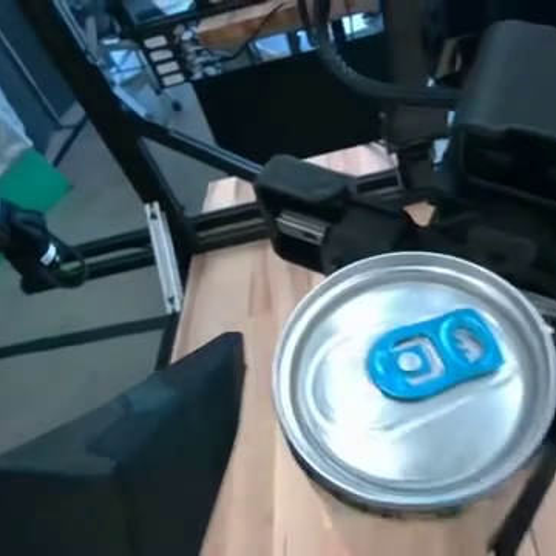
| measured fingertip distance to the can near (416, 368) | 0.7 in. |
